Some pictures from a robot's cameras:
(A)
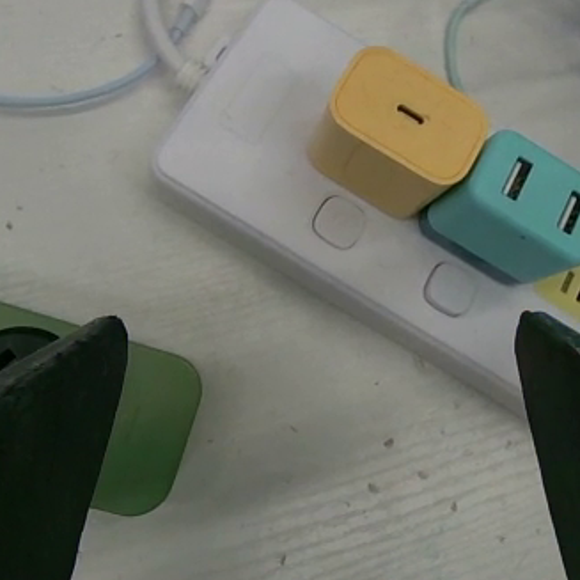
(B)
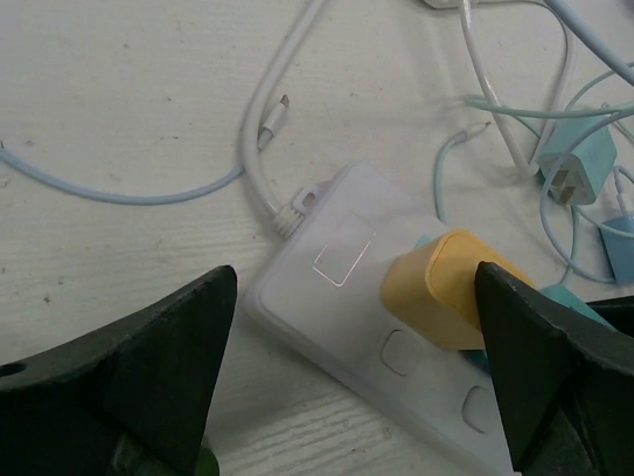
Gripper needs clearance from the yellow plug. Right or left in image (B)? left
